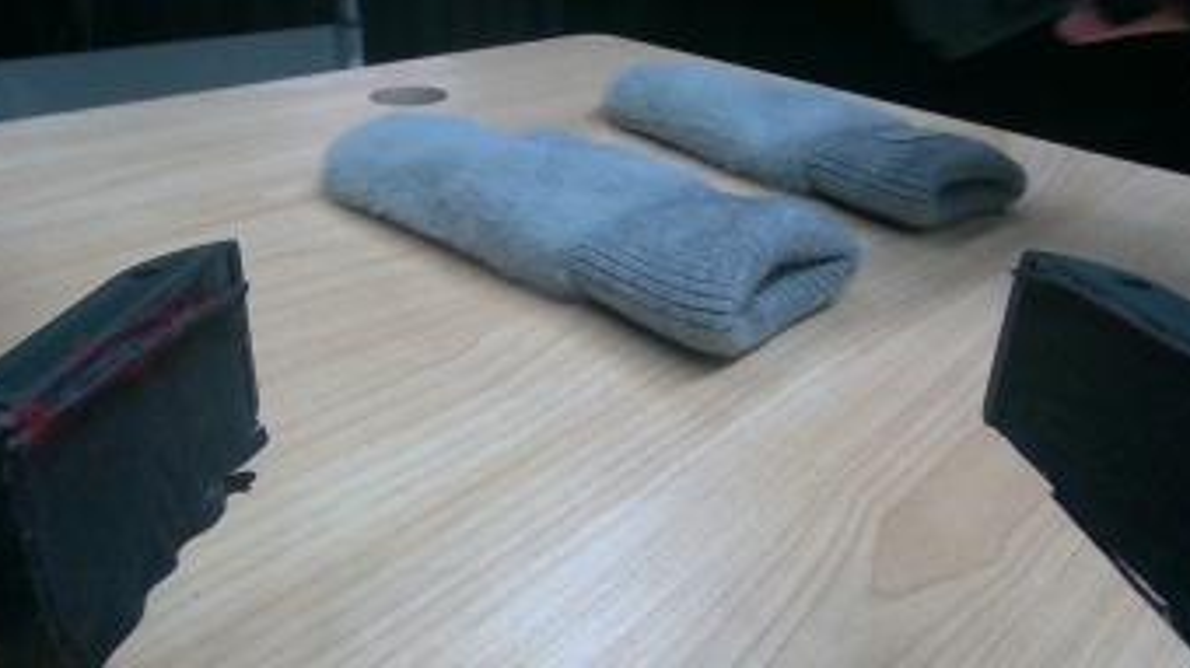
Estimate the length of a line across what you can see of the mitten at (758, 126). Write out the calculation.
Real span ≈ 21.0 cm
Edges: (611, 86), (1016, 198)
Span in pixels = √((1016 − 611)² + (198 − 86)²) = 420 px
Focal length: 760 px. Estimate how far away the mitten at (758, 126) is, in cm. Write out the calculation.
Distance from the camera = focal length × real span / span in pixels = 760 × 21.0 / 420 = 38.0 cm
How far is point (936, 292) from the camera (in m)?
0.275
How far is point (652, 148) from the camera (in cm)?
40.7
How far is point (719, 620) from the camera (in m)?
0.151
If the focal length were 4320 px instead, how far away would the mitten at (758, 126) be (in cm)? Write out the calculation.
Distance from the camera = focal length × real span / span in pixels = 4320 × 21.0 / 420 = 216.0 cm
